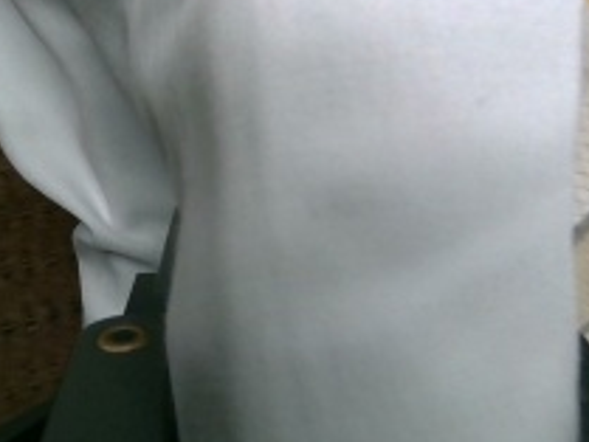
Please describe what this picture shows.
The picture shows a close, blurry view of pale white or grey fabric hanging in front of a dark part with a brass-coloured eyelet, with a brown textured surface at the left.
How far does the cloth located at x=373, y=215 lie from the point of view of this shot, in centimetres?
5.2 centimetres.
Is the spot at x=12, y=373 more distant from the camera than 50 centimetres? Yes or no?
No.
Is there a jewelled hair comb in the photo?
No, there is no jewelled hair comb in view.
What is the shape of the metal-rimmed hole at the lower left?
The metal-rimmed hole is round, appearing as an oval from this angle.
